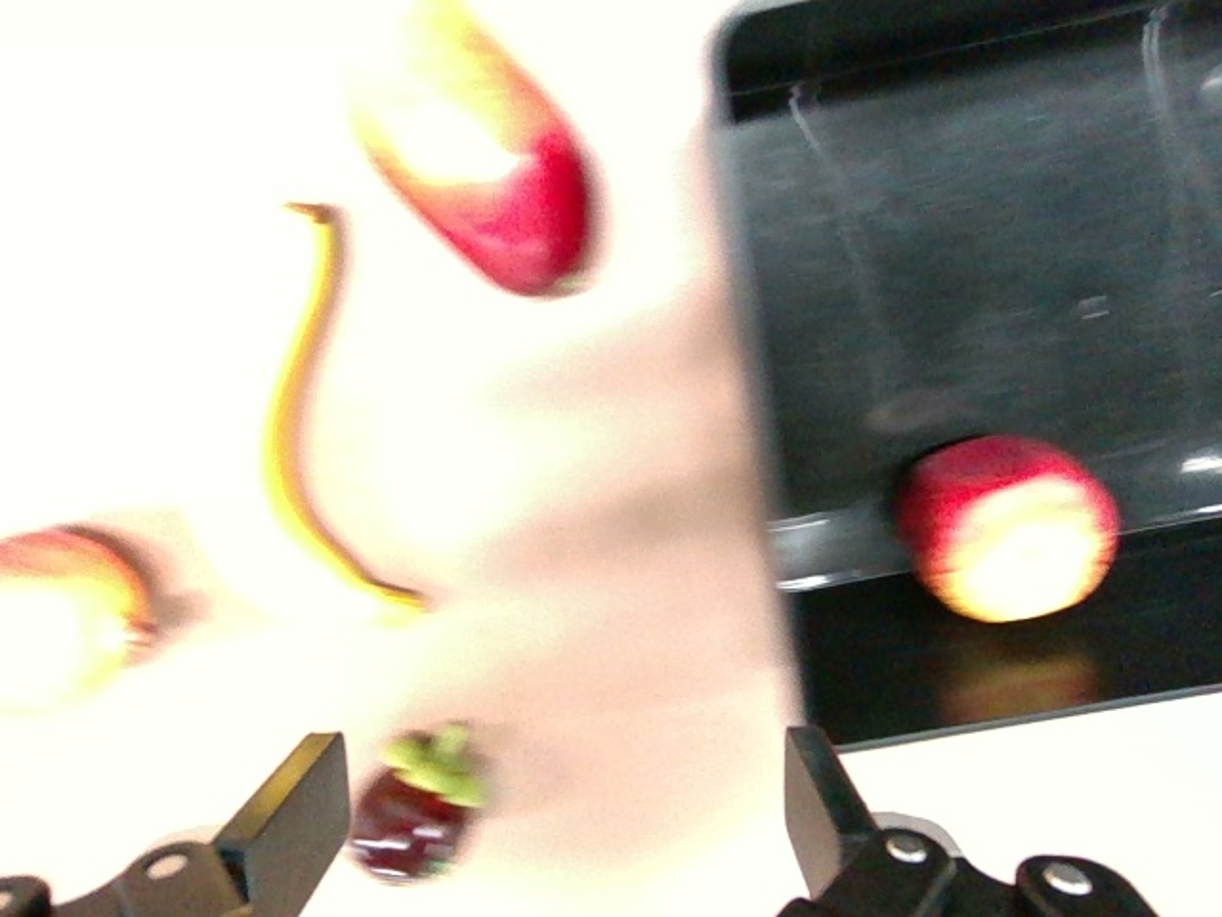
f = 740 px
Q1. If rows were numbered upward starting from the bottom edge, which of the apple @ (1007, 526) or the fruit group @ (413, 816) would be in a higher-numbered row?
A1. The apple

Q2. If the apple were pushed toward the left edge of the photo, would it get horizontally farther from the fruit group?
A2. No

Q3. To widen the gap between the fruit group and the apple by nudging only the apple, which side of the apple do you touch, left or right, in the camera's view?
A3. Left

